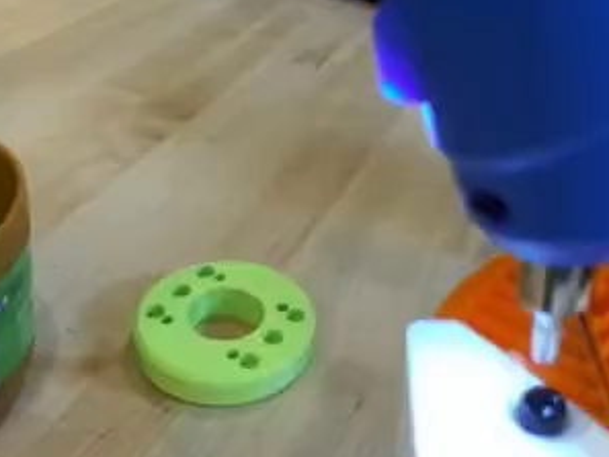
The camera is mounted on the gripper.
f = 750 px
Looking through the camera, the point at (111, 273) is about 430mm away.
The depth offset of the point at (42, 44) relative to the point at (347, 408) is 308mm.
Seen from the camera, the point at (113, 296) lies at a depth of 414mm.
